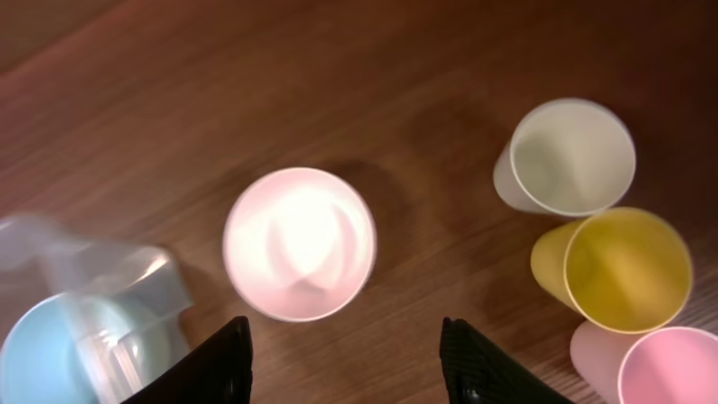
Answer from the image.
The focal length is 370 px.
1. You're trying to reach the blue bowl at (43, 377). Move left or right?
Left.
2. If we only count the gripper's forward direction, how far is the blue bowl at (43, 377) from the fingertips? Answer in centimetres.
About 13.3 centimetres.
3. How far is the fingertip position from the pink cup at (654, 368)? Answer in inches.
About 12.6 inches.
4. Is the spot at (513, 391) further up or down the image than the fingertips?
Down.
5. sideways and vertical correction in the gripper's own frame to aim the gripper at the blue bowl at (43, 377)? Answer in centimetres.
25.4 centimetres to the left / 18.1 centimetres down.
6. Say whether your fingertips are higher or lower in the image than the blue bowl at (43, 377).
Higher.
